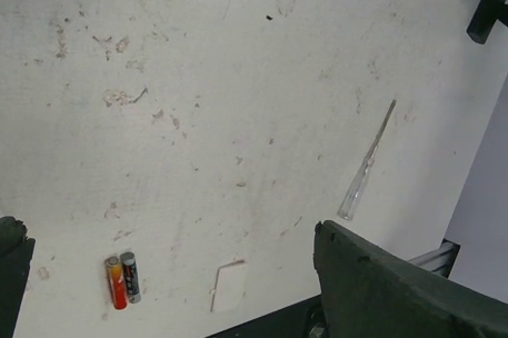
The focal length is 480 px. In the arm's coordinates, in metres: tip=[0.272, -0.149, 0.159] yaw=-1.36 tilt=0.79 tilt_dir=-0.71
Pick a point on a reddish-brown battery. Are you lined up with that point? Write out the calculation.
Reddish-brown battery: at (113, 267)
Spot straight below the gripper: (1, 110)
Error right in the picture ≈ 0.058 m
Error up in the picture ≈ -0.126 m
Picture right, in the arm's axes = (cos(yaw), sin(yaw)) = (cos(-1.36), sin(-1.36)) = (0.209, -0.978)
Picture up, in the arm's axes = (-sin(yaw), cos(yaw)) = (0.978, 0.209)
Move = error right · picture right + error up · picture up = 0.058 · (0.209, -0.978) + (-0.126) · (0.978, 0.209) = (-0.111, -0.083) m
Goal = tip + move = (0.272, -0.149) + (-0.111, -0.083) = (0.161, -0.232) m
Length of the move = √((-0.111)² + (-0.083)²) = 0.139 m
Lined up (within 0.02 m)? 0.139 ≥ 0.02, so no
